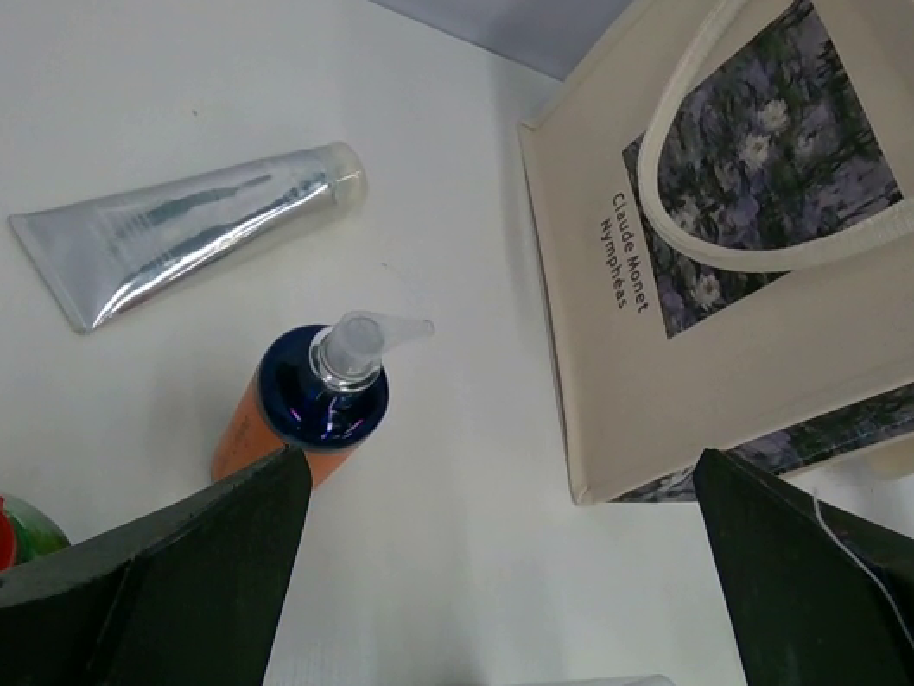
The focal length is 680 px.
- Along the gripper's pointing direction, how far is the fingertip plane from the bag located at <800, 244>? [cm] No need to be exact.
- Around 22 cm.
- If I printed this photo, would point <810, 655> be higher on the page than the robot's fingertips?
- No.
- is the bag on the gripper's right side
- Yes.
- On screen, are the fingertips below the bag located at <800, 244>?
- Yes.
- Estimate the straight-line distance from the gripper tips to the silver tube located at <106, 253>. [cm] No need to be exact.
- Around 33 cm.
